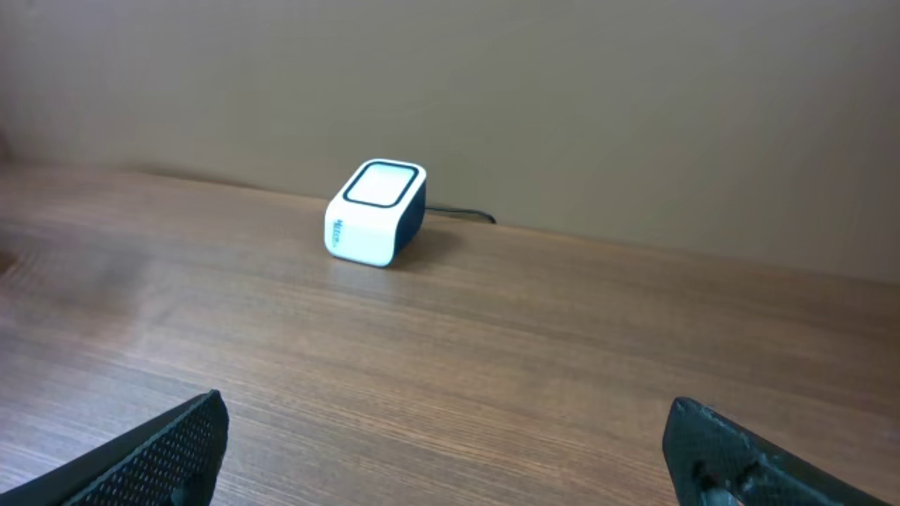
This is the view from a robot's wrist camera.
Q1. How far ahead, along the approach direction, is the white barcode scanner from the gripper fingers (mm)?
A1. 404

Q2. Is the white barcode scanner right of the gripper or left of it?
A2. left

